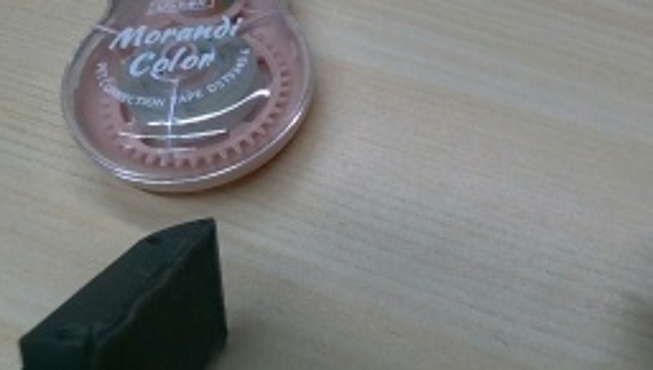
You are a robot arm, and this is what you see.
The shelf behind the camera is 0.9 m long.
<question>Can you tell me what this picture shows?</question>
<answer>It shows a pink correction tape dispenser with a clear cover and a dark, angular object on a light wood-grain surface.</answer>
<question>How far does the point at <322, 34> lie from the point of view of this shot? In cm, please.</question>
<answer>14.1 centimetres</answer>
<question>Depth reading at the point at <11, 215>? In cm, please.</question>
<answer>12.3 centimetres</answer>
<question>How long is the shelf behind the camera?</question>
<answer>0.9 m long</answer>
<question>Report the depth value at the pink correction tape dispenser at <192, 65>. In cm, please.</question>
<answer>11.6 centimetres</answer>
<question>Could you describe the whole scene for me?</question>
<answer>A pink correction tape dispenser with a clear casing and white lettering lies near the top left, partly cut off by the edge of the photo. Below it is a dark, wedge-like object at the bottom left. The rest of the view is mostly a bare, pale surface with a wood-grain pattern.</answer>
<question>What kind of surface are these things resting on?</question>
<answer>They are on a light surface with a wood-grain pattern.</answer>
